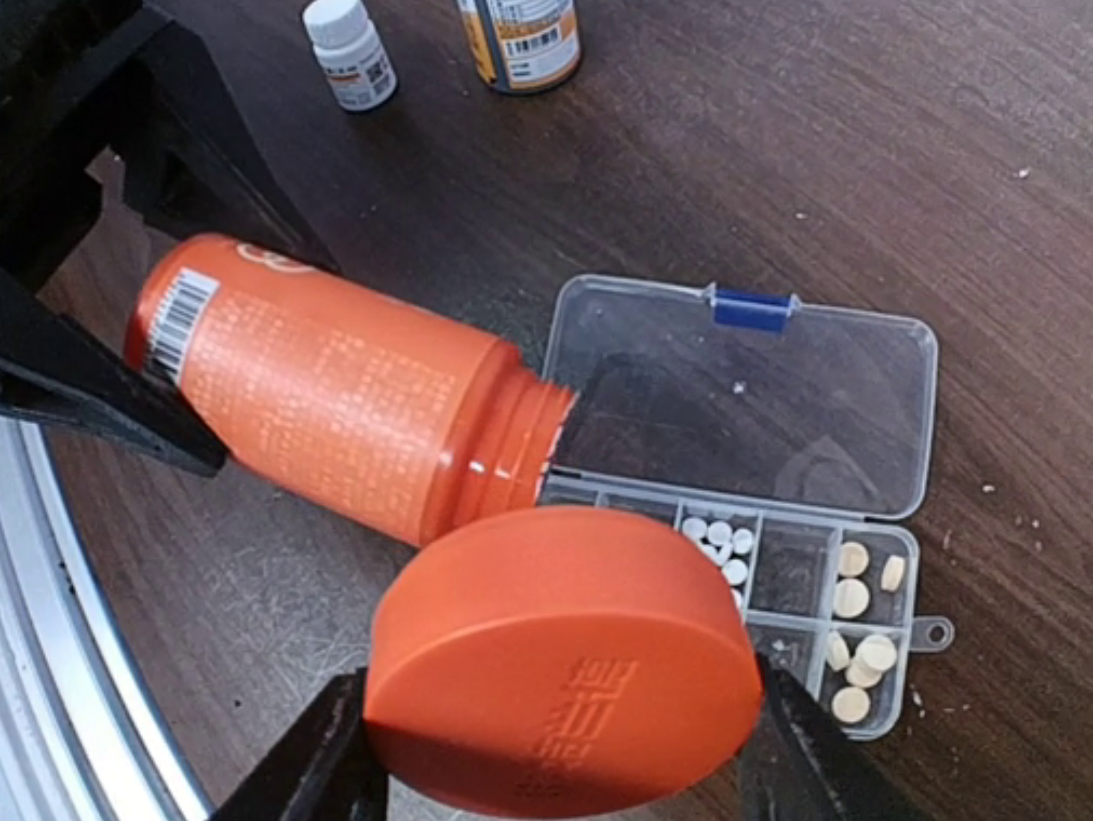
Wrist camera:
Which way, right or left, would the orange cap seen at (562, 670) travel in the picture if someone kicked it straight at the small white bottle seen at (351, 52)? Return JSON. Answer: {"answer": "left"}
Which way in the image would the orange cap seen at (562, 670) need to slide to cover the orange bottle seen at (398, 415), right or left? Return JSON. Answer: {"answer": "left"}
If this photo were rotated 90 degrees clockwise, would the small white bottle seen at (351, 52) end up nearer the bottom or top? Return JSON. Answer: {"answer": "top"}
